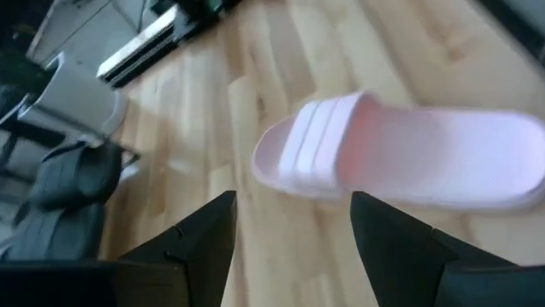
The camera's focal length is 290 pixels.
(1) is pixel (x=362, y=127) nearer to camera compared to pixel (x=301, y=226)
Solution: yes
(2) how far away is pixel (x=413, y=208) from the camera in this shot
Report lengths in inches.
Solution: 9.8
(3) Can you estimate how far pixel (x=483, y=72) is from pixel (x=198, y=98) in inches?
Solution: 15.6
(4) Estimate the real-world distance between pixel (x=413, y=208) and pixel (x=362, y=127). Report lengths in inches.
Solution: 3.3
(5) What's the range from the camera to pixel (x=475, y=143) in inches?
Solution: 8.4
